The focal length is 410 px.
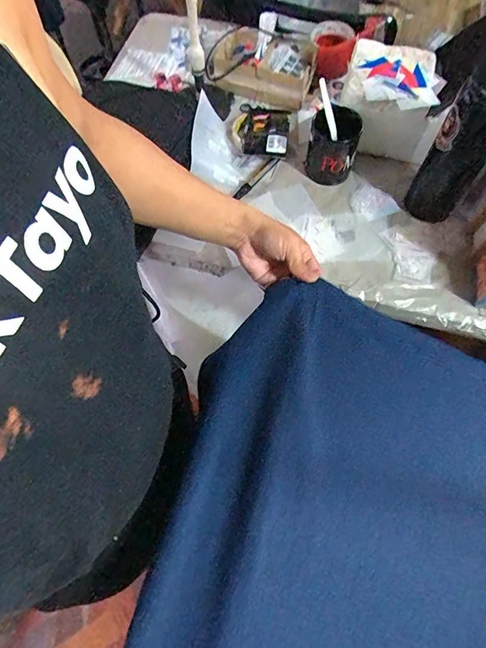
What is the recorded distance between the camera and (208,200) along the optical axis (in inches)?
19.99

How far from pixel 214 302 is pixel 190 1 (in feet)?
1.902

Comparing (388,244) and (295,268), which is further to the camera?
(388,244)

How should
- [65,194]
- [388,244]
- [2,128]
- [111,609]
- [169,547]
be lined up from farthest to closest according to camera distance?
[111,609] > [388,244] > [169,547] > [65,194] > [2,128]

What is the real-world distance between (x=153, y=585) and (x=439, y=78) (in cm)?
81.8

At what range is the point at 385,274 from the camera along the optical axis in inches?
26.05

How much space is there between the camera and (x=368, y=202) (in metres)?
0.737

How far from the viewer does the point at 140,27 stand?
97.4 cm

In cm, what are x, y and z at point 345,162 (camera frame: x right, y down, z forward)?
(17.6, -27.6, 69.5)

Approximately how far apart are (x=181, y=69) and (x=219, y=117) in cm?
19.1

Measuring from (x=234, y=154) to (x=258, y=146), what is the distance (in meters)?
0.047

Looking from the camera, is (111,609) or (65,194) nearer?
(65,194)

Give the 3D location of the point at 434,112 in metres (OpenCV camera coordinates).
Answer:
(0.320, -0.354, 0.680)

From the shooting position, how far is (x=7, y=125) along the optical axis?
0.618 ft

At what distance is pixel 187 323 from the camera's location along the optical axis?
97.9cm

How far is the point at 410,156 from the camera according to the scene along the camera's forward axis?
0.740 metres

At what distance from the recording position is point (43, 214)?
20.2 cm

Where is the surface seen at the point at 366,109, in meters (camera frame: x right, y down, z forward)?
(0.217, -0.376, 0.715)

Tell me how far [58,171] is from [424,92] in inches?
26.72

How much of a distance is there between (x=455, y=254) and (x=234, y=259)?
14.01 inches

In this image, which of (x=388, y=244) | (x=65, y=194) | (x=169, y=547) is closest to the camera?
(x=65, y=194)

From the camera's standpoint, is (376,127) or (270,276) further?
(376,127)

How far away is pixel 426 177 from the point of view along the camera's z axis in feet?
2.438
